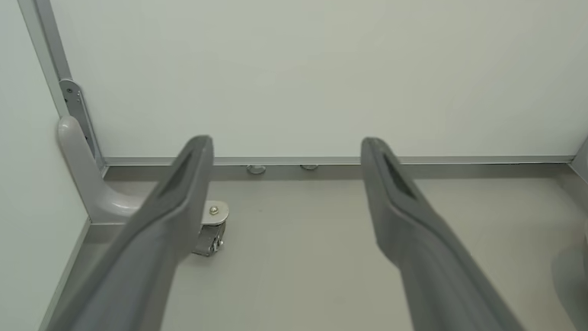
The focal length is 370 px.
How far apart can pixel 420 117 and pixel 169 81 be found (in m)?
0.429

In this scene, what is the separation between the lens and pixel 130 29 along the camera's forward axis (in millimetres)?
497

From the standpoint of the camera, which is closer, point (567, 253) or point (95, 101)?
point (95, 101)

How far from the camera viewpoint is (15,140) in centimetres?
36.6

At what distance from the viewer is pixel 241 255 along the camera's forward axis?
24.58 inches

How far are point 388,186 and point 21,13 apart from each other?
0.440 m

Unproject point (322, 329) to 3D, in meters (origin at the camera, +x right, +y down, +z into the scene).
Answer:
(0.041, 0.230, 0.548)

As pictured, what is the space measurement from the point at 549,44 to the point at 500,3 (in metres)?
0.129

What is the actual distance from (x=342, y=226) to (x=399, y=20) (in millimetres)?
362

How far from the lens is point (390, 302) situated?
1.928 ft

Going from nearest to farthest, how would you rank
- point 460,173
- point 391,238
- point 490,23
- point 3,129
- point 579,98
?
point 391,238, point 3,129, point 490,23, point 579,98, point 460,173

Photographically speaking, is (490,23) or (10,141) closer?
(10,141)

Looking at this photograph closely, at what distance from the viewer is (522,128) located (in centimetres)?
70.4

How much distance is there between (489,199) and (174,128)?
622 millimetres

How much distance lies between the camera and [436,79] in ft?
2.008

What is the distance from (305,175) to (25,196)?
19.68 inches

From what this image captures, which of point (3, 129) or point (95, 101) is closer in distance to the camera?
point (3, 129)

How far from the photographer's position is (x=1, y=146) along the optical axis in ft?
1.129

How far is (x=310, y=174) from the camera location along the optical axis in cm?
78.0

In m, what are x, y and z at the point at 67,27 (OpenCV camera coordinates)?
(-0.317, -0.192, 0.485)

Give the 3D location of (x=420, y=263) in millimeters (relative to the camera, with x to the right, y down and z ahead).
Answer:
(24, 18, 73)

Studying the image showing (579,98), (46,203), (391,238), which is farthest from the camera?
(579,98)

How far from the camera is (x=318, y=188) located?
2.467ft
